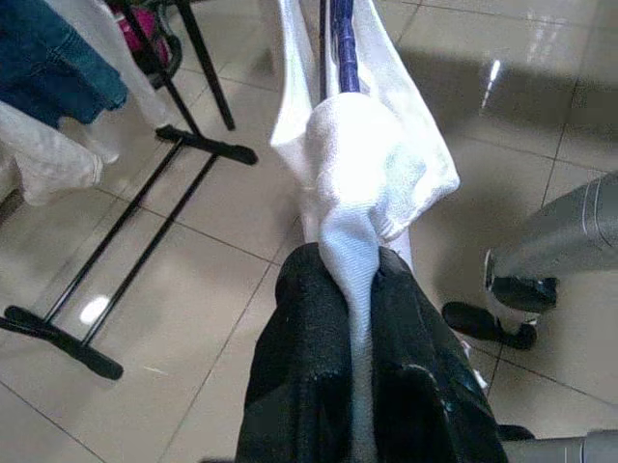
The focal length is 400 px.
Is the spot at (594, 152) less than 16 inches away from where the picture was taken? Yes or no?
no
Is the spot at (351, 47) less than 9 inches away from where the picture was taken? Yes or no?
yes
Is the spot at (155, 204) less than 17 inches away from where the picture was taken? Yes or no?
no
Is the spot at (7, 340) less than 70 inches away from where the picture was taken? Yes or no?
yes
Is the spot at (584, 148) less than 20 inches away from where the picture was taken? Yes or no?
no
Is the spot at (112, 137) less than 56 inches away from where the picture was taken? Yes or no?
yes
